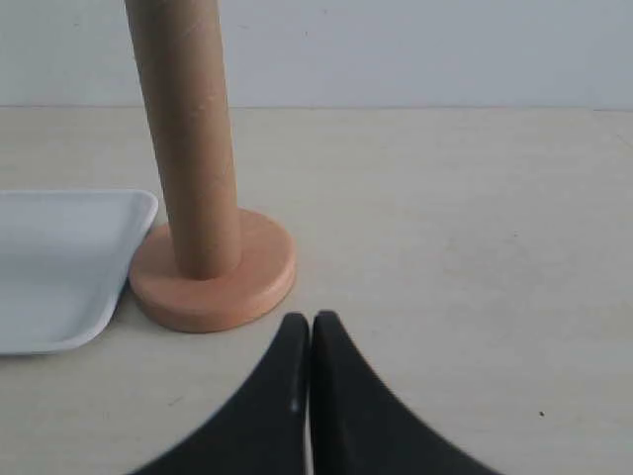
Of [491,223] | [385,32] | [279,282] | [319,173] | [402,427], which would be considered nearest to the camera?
[402,427]

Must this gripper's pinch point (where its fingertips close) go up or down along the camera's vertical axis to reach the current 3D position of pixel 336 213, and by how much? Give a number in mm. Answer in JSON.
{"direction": "up", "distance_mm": 35}

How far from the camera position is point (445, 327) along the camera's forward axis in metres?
0.348

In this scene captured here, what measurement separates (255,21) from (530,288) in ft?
1.441

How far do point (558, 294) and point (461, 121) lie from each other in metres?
0.319

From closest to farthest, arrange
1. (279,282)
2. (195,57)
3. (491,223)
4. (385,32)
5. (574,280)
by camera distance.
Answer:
(195,57) → (279,282) → (574,280) → (491,223) → (385,32)

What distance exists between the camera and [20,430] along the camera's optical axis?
283 millimetres

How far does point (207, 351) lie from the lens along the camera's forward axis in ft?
1.083

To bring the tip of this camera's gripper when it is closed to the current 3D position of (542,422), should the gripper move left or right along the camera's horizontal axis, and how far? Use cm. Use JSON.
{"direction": "right", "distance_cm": 13.4}

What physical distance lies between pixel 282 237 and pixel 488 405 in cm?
19.3

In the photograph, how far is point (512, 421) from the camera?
289 mm

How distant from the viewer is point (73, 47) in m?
0.624

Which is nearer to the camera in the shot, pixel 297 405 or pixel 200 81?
pixel 297 405

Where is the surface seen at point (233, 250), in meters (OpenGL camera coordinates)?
(-0.062, -0.026, -0.369)

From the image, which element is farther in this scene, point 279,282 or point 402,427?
point 279,282

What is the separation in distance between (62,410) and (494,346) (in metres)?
0.277

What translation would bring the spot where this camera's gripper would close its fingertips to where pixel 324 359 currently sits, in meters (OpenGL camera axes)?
(0.002, 0.005, 0.027)

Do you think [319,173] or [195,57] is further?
[319,173]

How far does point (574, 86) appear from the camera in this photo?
2.107 ft

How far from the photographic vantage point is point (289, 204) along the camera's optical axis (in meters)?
0.479

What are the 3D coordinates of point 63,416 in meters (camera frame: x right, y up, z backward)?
(-0.149, -0.118, -0.292)

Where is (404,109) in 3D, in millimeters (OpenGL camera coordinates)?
(122, 147, -669)

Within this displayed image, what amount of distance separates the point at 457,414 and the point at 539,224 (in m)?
0.228

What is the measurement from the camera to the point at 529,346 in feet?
1.096

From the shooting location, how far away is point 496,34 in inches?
23.75

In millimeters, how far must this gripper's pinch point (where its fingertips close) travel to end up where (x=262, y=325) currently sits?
237

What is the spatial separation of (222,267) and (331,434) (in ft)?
0.981
